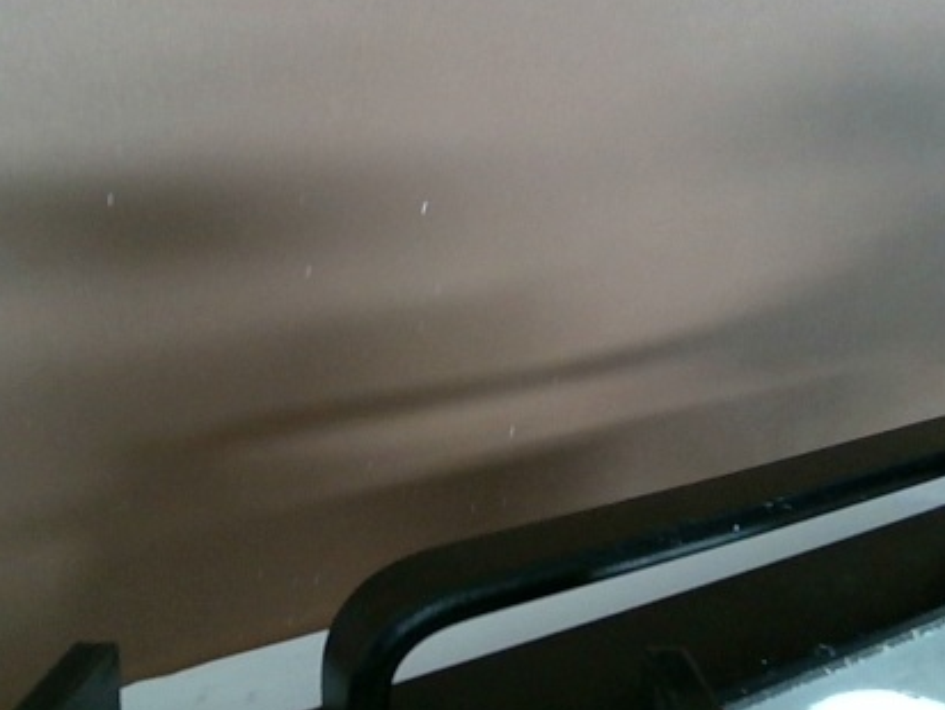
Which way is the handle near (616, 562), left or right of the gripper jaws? Right.
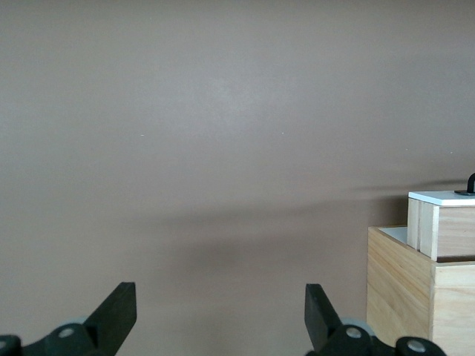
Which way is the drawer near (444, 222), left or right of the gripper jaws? Right.
